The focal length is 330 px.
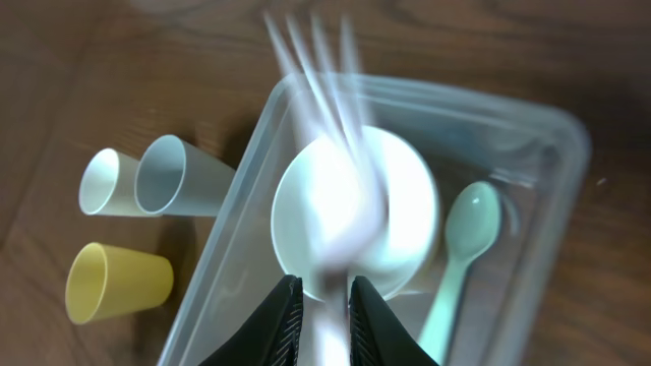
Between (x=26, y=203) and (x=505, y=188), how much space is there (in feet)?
2.871

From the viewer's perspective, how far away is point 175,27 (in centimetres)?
53.5

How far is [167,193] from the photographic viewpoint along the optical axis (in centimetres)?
33.2

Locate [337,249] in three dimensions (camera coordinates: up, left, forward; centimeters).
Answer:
(-4.8, -1.0, 23.3)

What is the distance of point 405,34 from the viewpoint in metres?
0.304

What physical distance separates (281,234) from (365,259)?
0.063m

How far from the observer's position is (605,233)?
0.646ft

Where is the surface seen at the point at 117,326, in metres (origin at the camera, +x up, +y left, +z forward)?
(-0.187, 0.264, 0.420)

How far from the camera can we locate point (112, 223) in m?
0.489

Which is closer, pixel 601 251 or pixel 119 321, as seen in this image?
pixel 601 251

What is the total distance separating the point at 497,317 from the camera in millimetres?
214

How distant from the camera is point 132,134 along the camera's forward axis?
20.56 inches

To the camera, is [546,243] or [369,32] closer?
[546,243]

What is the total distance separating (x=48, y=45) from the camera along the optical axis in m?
0.734

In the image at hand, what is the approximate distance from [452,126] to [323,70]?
20.0 cm

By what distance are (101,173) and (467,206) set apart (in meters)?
0.398

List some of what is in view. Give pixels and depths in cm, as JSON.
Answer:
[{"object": "blurred fork", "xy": [331, 174], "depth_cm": 23.7}, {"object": "bowls", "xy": [401, 220], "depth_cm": 21.0}]

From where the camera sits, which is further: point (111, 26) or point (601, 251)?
point (111, 26)
